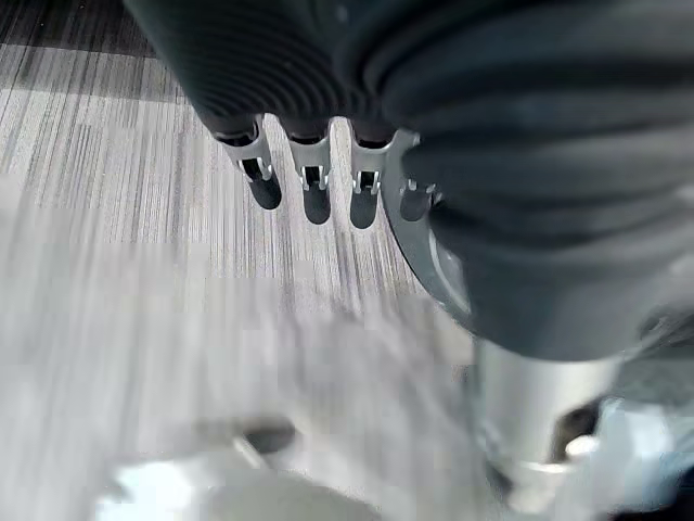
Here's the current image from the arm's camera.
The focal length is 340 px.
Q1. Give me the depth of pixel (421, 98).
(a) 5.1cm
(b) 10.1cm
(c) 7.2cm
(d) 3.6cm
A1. (a) 5.1cm

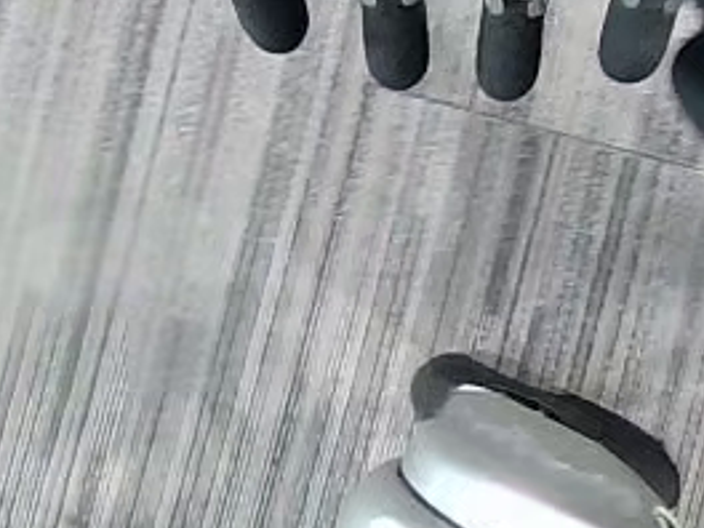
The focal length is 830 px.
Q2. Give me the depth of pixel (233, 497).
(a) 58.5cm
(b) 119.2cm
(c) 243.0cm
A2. (a) 58.5cm

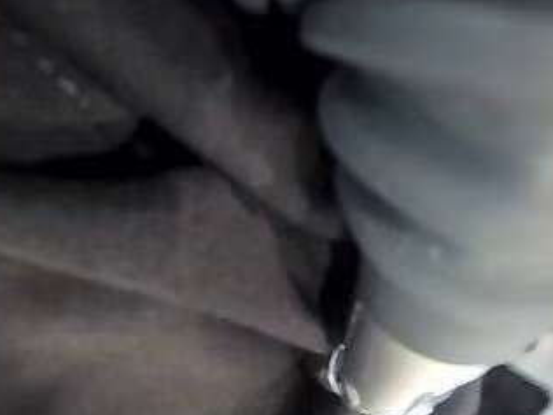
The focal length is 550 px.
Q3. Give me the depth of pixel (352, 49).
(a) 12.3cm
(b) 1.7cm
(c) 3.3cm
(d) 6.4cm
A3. (d) 6.4cm

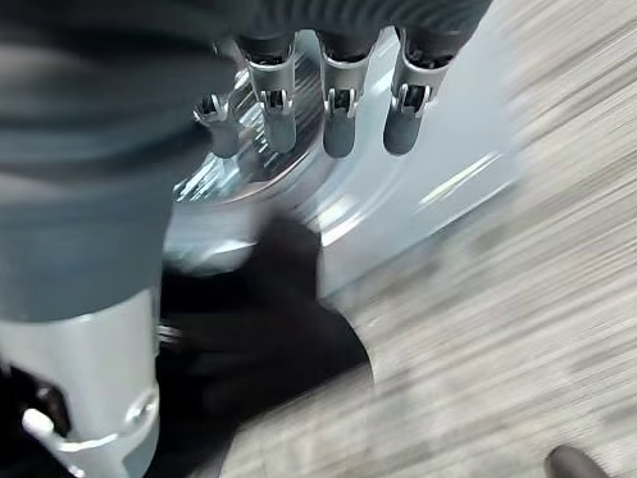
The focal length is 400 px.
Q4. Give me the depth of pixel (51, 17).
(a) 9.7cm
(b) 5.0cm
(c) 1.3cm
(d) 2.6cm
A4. (b) 5.0cm

